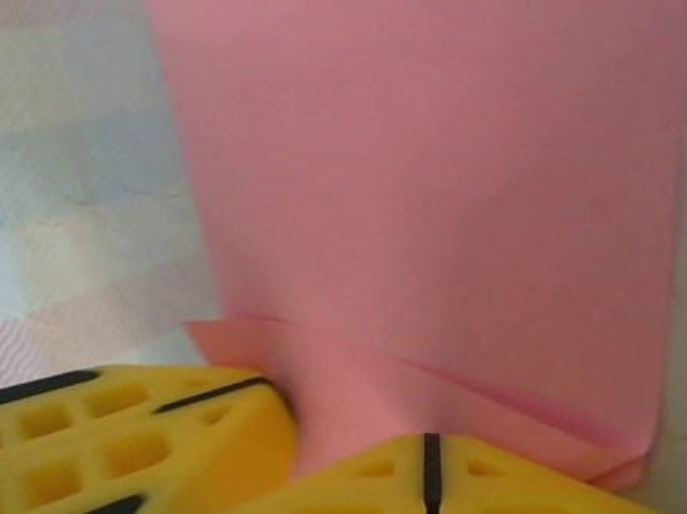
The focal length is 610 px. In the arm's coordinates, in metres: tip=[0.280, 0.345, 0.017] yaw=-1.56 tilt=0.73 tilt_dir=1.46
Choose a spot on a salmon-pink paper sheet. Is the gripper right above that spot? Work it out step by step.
Salmon-pink paper sheet: pixel (425, 59)
Spot straight below the gripper: (453, 449)
Error right in the image ≈ -0.003 m
Error up in the image ≈ 0.059 m
Image right, in the arm's axes = (cos(yaw), sin(yaw)) = (cos(-1.56), sin(-1.56)) = (0.011, -1.000)
Image up, in the arm's axes = (-sin(yaw), cos(yaw)) = (1.000, 0.011)
Move = error right · image right + error up · image up = -0.003 · (0.011, -1.000) + 0.059 · (1.000, 0.011) = (0.059, 0.004) m
New position = tip + move = (0.280, 0.345) + (0.059, 0.004) = (0.339, 0.349) m
Length of the move = √(0.059² + 0.004²) = 0.059 m
Lined up (within 0.02 m)? 0.059 ≥ 0.02, so no
